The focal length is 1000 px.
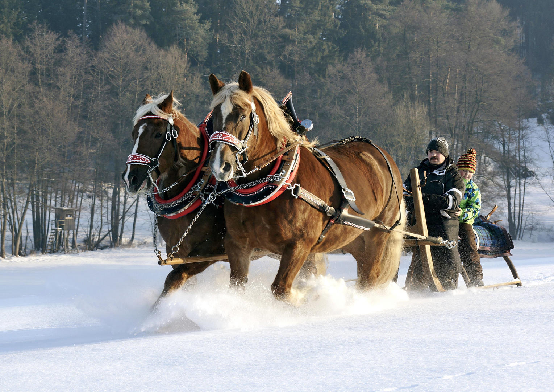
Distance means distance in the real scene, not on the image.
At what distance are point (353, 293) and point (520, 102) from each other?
5153 centimetres

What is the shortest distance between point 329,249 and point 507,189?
46.3 m

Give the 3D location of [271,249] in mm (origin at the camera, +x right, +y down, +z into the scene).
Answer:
(-38, 376, 7016)

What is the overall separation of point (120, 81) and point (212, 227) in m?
41.1

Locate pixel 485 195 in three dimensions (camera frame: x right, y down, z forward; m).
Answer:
(9.97, -0.03, 47.66)

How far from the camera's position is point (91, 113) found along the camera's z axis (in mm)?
49437

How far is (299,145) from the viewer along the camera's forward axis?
752 centimetres

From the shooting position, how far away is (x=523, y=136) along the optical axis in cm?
5600

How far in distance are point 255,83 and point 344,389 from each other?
167 feet

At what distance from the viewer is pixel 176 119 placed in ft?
25.2

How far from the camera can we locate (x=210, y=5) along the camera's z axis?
67812 millimetres

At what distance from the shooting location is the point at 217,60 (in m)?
60.3

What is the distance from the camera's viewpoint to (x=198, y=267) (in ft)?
26.3

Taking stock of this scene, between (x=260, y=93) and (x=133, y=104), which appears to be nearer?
(x=260, y=93)

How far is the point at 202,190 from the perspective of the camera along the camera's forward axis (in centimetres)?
791

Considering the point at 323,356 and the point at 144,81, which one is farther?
the point at 144,81

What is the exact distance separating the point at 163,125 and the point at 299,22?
58.1 m

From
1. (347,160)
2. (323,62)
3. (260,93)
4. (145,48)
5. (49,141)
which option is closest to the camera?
(260,93)

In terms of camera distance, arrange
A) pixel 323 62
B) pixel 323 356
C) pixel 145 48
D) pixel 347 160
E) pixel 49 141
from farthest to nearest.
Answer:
1. pixel 323 62
2. pixel 145 48
3. pixel 49 141
4. pixel 347 160
5. pixel 323 356

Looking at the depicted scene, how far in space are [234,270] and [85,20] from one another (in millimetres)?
56900

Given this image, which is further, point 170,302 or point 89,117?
point 89,117

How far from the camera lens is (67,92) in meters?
48.3

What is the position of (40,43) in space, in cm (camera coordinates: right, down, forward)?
(-1162, -750, 4906)
